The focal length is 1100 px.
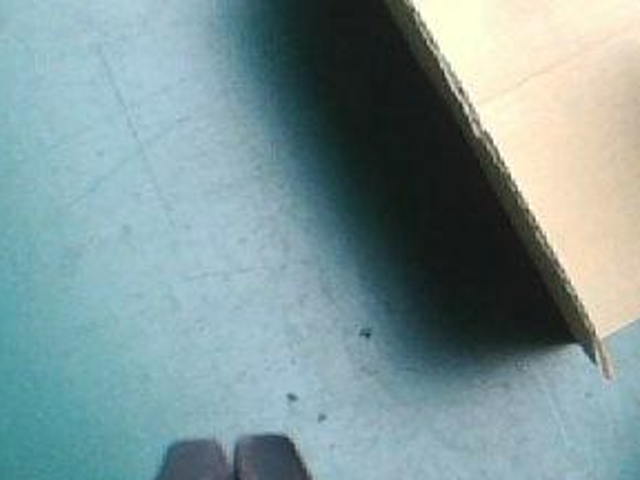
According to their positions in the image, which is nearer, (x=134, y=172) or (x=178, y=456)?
(x=178, y=456)

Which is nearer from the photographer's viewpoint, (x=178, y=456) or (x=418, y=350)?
(x=178, y=456)

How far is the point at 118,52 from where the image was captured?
0.33 m

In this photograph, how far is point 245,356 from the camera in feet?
1.06

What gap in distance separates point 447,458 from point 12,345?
13.2cm

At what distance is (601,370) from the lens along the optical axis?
1.095ft

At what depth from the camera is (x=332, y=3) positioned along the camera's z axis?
0.35 metres

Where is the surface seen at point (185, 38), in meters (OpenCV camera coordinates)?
(-0.042, -0.063, 0.338)

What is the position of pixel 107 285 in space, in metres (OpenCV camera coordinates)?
(-0.063, 0.014, 0.321)

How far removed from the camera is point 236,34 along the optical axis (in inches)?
13.44

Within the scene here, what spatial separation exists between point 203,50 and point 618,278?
0.476 ft

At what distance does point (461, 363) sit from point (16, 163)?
146 mm

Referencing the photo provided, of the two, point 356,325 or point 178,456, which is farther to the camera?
point 356,325

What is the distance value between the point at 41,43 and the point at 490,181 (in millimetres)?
144

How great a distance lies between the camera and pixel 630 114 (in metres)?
0.35

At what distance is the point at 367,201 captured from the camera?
0.34 m

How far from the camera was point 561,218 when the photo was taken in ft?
1.13

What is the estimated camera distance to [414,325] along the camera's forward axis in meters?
0.33

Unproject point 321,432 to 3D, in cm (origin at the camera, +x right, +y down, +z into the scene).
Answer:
(0.0, 5.6, 32.4)

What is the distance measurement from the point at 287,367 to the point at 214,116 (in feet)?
0.26
